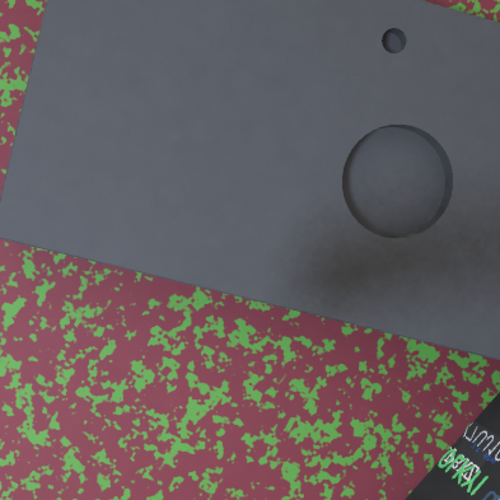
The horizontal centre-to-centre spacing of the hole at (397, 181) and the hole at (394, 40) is 4.6 cm.
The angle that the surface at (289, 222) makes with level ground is 0 deg.
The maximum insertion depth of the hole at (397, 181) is 0.6 cm.
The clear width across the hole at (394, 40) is 0.8 cm.
